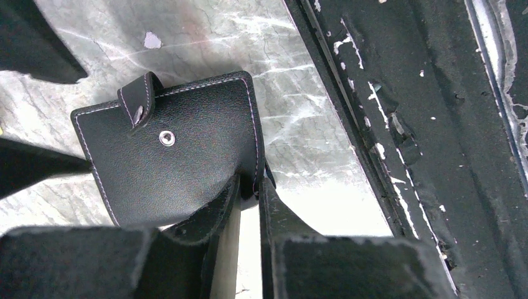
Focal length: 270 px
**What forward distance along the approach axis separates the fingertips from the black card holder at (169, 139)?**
1.4 cm.

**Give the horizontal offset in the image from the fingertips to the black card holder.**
Left by 4.4 cm.

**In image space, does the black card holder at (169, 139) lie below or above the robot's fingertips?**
Above.

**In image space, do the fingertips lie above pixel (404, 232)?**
Yes.

